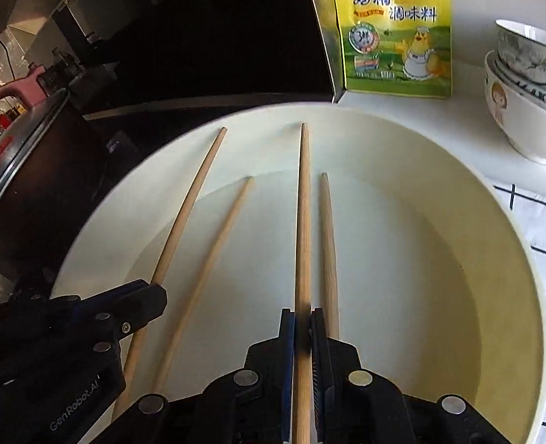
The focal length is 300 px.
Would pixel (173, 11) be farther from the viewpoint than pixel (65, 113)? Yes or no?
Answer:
yes
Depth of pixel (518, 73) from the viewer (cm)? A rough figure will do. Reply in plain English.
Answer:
15 centimeters.
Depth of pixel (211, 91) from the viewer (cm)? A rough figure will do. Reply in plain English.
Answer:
Looks like 40 centimeters.
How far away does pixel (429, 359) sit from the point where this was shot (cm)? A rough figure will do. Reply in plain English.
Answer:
13 centimeters.
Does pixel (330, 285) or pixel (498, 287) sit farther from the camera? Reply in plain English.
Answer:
That's pixel (330, 285).
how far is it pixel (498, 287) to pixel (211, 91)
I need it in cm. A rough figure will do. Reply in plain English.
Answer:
approx 41 centimeters
